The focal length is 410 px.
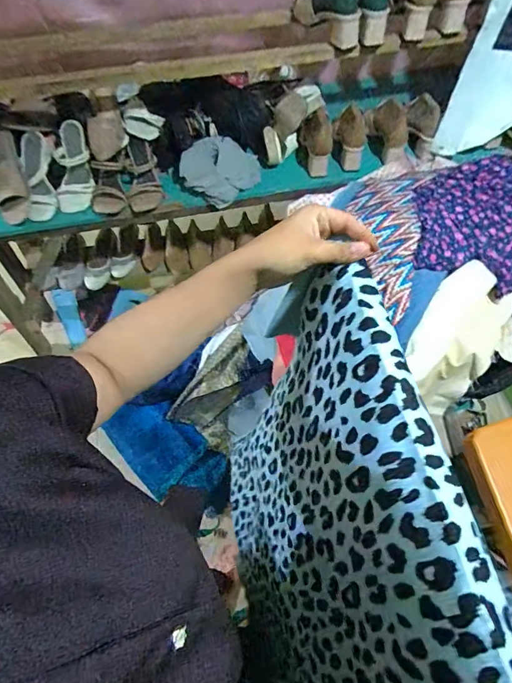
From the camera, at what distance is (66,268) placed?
1.333 meters

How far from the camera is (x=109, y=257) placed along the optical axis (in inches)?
54.89

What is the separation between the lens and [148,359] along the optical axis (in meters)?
0.424

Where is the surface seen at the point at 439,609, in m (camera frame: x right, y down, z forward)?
(0.119, 0.175, 0.253)

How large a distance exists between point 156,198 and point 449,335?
31.02 inches

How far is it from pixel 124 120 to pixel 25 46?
247 mm

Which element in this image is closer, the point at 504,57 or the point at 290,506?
the point at 290,506

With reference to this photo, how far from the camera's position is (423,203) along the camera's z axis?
2.874 ft

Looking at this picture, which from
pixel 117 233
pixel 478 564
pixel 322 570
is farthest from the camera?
pixel 117 233

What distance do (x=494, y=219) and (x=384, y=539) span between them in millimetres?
787

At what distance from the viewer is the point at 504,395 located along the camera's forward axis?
1.388 meters

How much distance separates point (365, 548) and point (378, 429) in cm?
9.7

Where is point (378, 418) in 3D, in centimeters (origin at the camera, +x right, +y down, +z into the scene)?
(9.6, 6.1, 31.6)

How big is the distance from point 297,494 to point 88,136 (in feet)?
3.184

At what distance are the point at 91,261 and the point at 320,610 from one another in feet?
4.198

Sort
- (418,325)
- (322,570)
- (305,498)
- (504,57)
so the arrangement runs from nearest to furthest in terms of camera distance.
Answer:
(322,570) → (305,498) → (418,325) → (504,57)

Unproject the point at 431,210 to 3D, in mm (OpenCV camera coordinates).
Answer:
(360, -263, 865)

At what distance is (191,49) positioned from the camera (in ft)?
3.713

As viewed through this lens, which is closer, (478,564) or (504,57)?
(478,564)

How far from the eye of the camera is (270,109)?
45.29 inches

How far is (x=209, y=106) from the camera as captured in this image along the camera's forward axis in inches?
43.76

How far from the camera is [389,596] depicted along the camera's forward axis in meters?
0.290

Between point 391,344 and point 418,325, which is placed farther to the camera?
point 418,325
